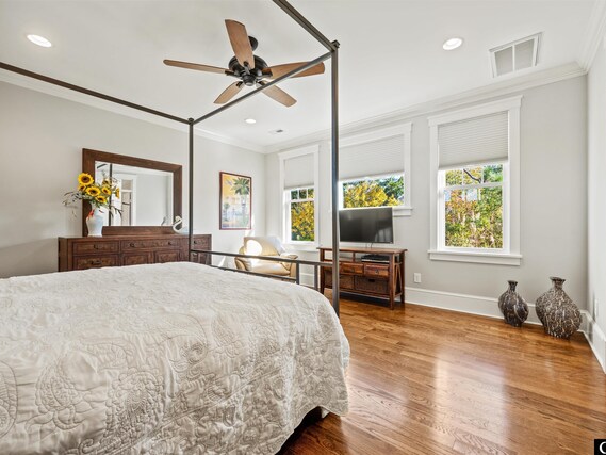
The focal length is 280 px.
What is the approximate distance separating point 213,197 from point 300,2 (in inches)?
129

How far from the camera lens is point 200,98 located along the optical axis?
345cm

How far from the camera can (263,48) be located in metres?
2.46

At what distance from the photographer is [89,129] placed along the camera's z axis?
3375 mm

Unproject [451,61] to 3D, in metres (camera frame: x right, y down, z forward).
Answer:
(1.42, -1.59, 2.67)

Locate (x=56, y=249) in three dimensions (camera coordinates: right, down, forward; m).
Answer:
(-2.71, 0.25, 3.13)

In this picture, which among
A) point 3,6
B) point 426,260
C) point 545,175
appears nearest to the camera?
point 3,6

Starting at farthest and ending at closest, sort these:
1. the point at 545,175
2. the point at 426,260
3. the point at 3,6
1. the point at 426,260
2. the point at 545,175
3. the point at 3,6

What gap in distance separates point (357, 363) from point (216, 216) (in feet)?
11.2

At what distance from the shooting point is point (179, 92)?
3.29 metres

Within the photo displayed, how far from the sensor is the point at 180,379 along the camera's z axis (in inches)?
32.7

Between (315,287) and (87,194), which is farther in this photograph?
(87,194)

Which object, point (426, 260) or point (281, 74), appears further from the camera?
point (426, 260)

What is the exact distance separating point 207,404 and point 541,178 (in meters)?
3.64

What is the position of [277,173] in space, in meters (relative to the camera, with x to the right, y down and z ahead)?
(-0.49, -1.05, 5.40)

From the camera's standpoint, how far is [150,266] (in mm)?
2066

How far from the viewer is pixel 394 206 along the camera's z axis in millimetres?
3936

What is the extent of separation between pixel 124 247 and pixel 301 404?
291cm

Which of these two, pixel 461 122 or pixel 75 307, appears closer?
pixel 75 307

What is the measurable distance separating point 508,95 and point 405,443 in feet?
11.6

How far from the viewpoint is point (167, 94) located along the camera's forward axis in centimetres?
333

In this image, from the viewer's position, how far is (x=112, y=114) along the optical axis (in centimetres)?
356

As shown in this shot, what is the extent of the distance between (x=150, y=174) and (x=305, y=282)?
2.93 m
